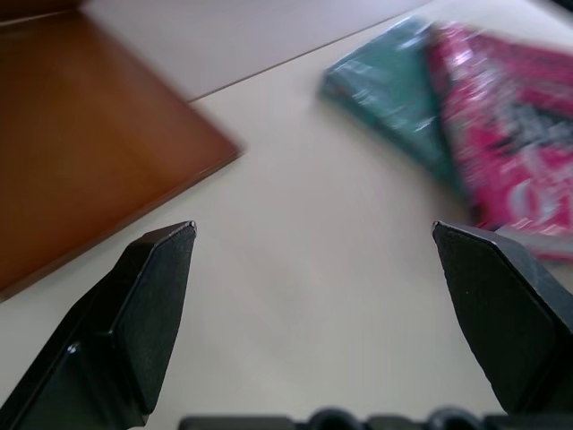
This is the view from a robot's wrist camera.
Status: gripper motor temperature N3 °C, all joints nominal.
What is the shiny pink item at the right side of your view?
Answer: It looks like a pink plastic packet with printing on it.
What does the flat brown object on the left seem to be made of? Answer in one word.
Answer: Wood
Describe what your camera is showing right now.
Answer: Two black gripper fingers are over a pale surface, with a flat brown object on the left and blurry teal and pink packages at the upper right.
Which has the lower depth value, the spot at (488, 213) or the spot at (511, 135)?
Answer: The spot at (488, 213)
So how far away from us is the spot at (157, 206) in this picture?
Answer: About 7.6 inches
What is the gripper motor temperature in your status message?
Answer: The gripper motor temperature is N3 °C.
